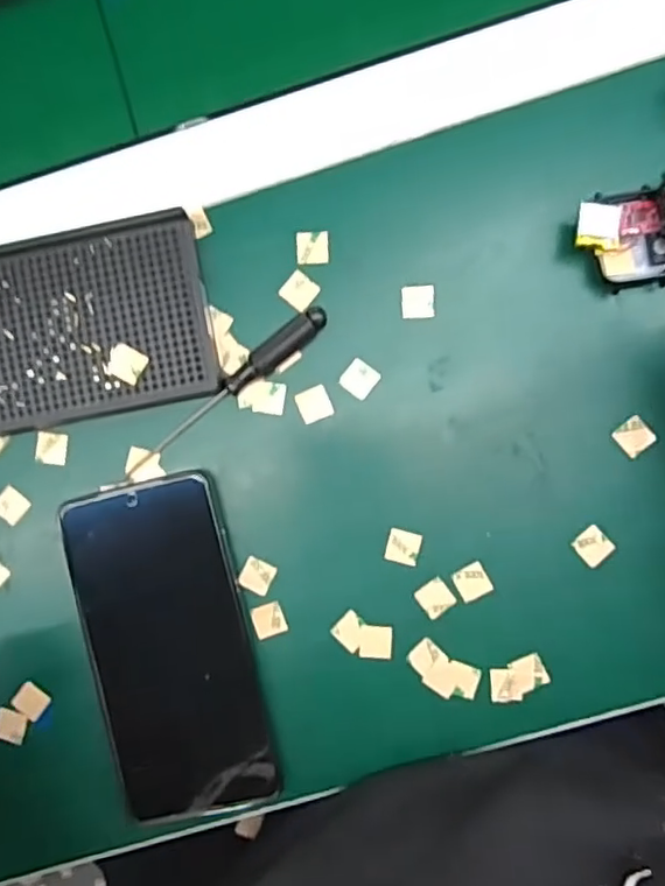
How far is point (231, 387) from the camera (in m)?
0.346
